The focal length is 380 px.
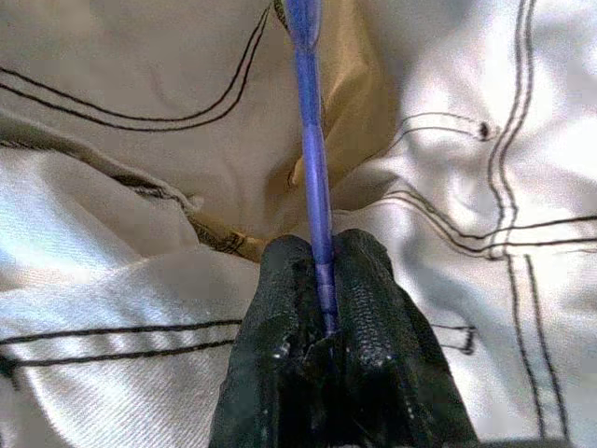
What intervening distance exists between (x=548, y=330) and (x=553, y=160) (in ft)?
0.186

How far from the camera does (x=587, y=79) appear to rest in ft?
0.392

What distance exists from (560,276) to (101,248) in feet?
0.412

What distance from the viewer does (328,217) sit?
0.290 feet

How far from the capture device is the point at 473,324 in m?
0.121

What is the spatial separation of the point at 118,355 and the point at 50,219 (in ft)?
0.114

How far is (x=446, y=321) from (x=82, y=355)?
10.8 cm

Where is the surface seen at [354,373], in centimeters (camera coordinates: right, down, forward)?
(0.9, 2.5, 6.0)

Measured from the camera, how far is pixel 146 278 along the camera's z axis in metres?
0.090

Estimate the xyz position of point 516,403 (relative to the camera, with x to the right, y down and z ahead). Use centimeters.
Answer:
(6.2, 5.2, 10.6)

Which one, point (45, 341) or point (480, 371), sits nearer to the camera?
point (45, 341)

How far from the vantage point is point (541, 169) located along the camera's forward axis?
0.416ft

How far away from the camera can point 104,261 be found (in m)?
0.088

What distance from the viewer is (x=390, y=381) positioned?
0.056 meters

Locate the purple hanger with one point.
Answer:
[312,158]

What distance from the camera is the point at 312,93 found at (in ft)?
0.288

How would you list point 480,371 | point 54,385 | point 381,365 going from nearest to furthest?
point 381,365 < point 54,385 < point 480,371

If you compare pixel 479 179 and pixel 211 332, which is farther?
pixel 479 179
